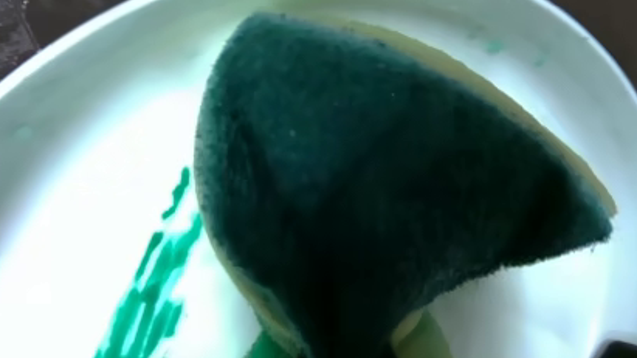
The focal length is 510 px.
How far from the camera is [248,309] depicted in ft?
0.363

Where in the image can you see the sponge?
(364, 171)

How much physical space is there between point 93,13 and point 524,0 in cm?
8.6

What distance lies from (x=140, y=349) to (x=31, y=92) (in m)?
0.055

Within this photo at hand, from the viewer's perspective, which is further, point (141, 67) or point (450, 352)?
point (450, 352)

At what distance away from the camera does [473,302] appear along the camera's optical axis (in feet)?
0.440

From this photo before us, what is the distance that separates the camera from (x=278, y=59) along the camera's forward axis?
9.2 cm

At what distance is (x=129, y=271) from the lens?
0.336ft

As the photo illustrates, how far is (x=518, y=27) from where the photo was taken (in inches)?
4.35

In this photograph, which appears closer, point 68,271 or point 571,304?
point 68,271

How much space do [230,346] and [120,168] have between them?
0.045 m

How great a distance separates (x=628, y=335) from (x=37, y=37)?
6.64 inches

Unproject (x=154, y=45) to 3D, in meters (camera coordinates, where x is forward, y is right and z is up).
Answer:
(0.094, -0.030, 0.024)

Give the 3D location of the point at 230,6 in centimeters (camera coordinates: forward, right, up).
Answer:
(9.6, -1.6, 3.2)

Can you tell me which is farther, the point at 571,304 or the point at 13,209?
the point at 571,304

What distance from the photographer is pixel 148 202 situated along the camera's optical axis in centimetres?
10.0

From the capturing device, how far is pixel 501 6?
0.106 metres

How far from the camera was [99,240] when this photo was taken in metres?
0.099
